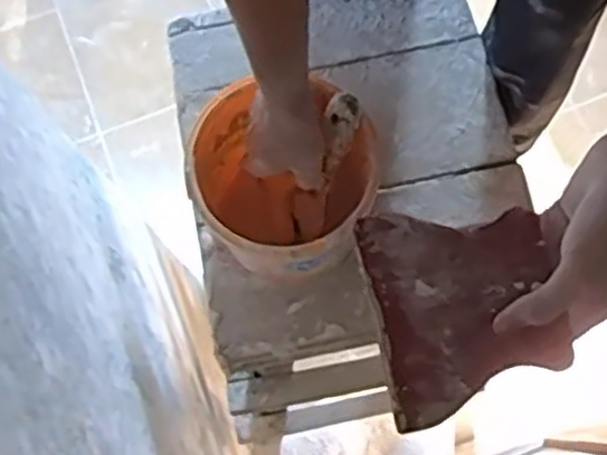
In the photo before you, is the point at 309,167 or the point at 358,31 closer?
the point at 309,167

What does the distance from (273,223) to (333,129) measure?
0.171m

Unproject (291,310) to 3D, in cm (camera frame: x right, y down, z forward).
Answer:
(-1.2, 8.4, 79.4)

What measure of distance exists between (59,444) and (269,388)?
1.742 feet

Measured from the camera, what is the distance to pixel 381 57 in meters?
0.878

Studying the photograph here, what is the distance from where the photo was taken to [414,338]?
44.0 cm

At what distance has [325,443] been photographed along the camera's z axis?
1.831 metres

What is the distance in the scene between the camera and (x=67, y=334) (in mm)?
707

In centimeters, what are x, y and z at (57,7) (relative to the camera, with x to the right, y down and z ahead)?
(-67.3, -60.3, 215.0)

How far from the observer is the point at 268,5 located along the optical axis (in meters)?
0.500

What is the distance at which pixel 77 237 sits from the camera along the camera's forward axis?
87.4 centimetres

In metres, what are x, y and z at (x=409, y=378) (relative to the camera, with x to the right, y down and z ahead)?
(0.059, 0.083, 0.433)

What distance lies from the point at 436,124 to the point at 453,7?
145 millimetres

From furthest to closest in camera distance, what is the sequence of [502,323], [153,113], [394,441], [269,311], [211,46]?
[153,113]
[394,441]
[211,46]
[269,311]
[502,323]

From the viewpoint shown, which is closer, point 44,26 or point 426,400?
point 426,400

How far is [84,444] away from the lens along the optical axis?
2.093 ft

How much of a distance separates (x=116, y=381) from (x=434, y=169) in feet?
1.314

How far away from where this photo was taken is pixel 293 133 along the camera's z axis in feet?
2.095

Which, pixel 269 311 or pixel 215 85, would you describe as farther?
pixel 215 85

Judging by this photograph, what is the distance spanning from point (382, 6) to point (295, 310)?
1.191 ft

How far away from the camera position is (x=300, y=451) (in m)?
1.818

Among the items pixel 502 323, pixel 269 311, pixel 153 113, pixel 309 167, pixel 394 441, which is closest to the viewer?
pixel 502 323

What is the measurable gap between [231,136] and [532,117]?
1.128 ft
